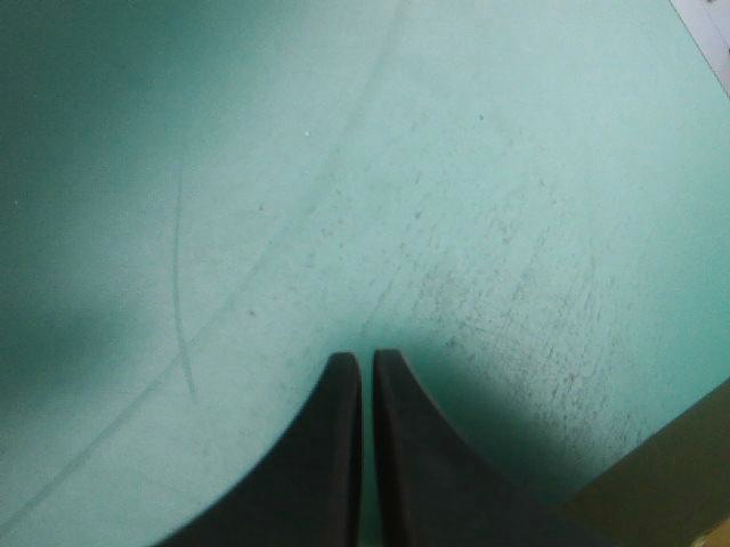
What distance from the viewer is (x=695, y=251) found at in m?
0.47

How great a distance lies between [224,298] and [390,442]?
0.610 feet

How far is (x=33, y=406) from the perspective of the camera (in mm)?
216

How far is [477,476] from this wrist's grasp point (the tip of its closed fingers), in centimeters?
5.0

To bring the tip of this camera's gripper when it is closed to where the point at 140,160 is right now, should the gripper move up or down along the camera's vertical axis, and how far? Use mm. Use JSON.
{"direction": "up", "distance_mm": 68}

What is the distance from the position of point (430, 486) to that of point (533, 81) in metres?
0.36

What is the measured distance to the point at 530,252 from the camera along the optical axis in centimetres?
36.8

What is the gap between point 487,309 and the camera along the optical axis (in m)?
0.34

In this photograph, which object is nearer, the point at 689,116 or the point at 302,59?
the point at 302,59

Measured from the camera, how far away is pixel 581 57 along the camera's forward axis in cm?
40.9

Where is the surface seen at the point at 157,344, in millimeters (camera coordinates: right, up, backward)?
(-86, -42, -241)

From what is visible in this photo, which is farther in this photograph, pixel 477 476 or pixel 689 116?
pixel 689 116

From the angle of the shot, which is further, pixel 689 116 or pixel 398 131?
pixel 689 116

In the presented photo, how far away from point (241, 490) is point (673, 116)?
50.1 cm

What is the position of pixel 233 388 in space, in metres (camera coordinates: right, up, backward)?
(-0.058, -0.065, -0.257)

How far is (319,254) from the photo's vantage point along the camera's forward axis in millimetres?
285

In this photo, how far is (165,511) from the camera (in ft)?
0.78

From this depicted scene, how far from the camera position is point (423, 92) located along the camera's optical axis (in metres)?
0.33

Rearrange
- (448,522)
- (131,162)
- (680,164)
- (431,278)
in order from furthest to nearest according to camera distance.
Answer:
(680,164) > (431,278) > (131,162) > (448,522)

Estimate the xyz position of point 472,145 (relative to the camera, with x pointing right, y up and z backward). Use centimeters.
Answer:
(6.9, 6.2, -34.7)

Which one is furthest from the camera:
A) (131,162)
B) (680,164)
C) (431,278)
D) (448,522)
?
(680,164)

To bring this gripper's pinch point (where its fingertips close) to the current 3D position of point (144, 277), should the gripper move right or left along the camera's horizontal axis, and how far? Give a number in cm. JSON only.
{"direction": "left", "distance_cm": 9.3}

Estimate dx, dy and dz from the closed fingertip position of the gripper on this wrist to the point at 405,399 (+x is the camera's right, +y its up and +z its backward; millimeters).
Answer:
(6, 6, 26)

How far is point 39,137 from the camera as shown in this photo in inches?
8.79

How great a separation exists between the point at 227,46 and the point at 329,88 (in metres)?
0.06

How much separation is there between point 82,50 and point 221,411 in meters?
0.17

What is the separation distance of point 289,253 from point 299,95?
81mm
